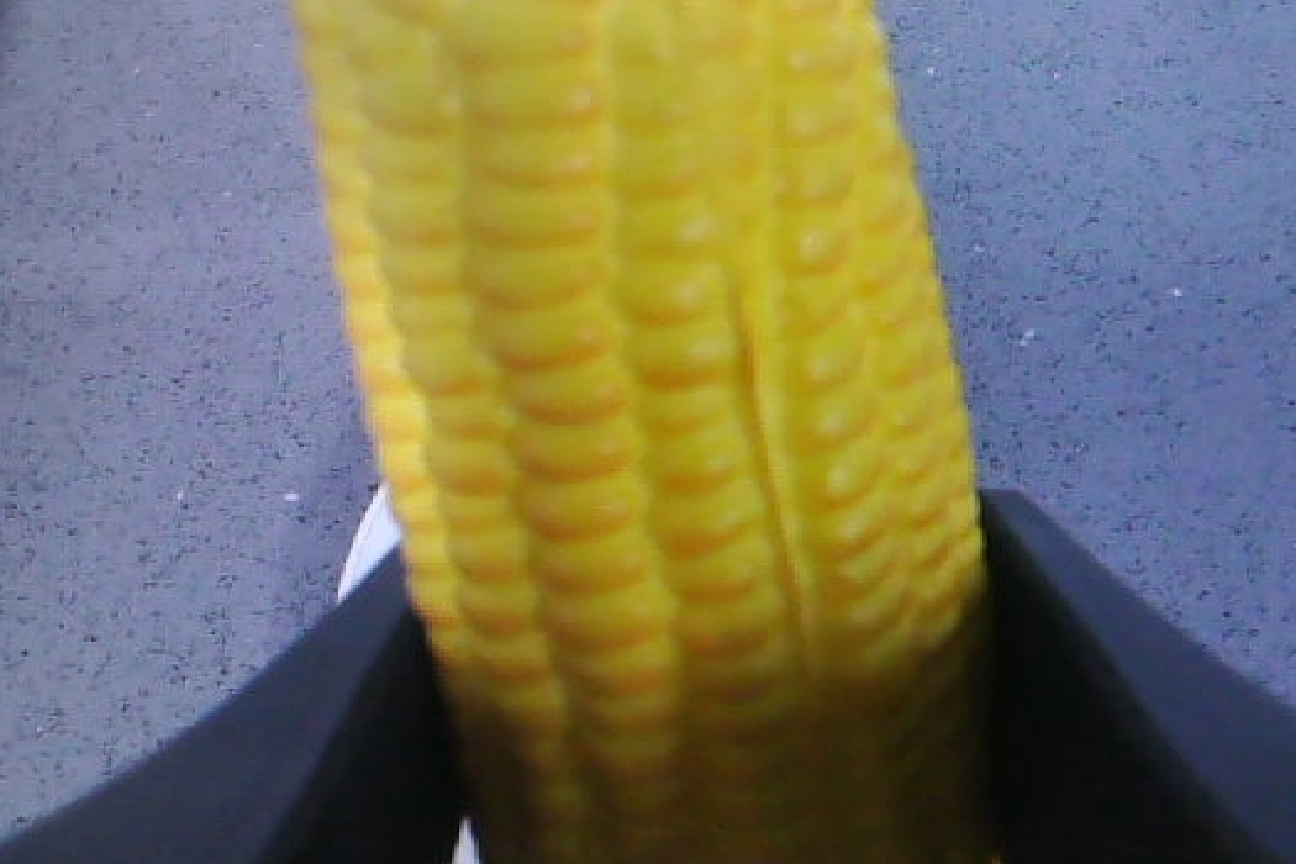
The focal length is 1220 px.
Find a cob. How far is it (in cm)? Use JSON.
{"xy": [635, 257], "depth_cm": 8.3}
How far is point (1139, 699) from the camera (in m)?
0.08
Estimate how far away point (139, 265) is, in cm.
46.7
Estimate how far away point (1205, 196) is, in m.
0.43
